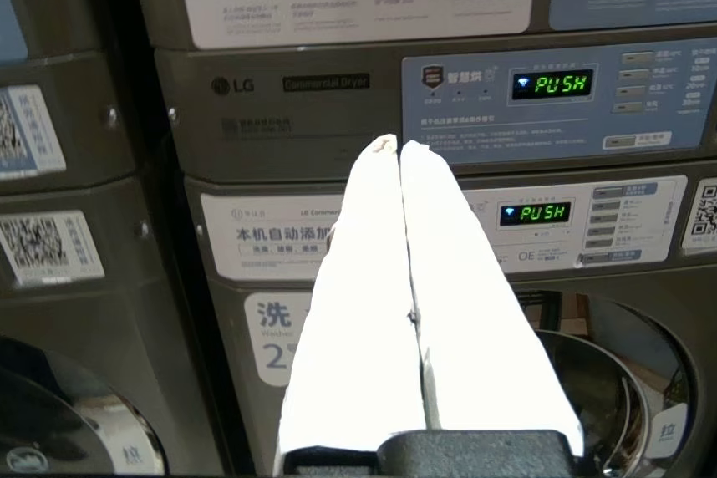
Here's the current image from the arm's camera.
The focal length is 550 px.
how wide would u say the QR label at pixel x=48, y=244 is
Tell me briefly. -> About 0.095m, judging by the image.
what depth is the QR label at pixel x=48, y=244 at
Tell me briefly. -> The QR label at pixel x=48, y=244 sits about 0.583m away.
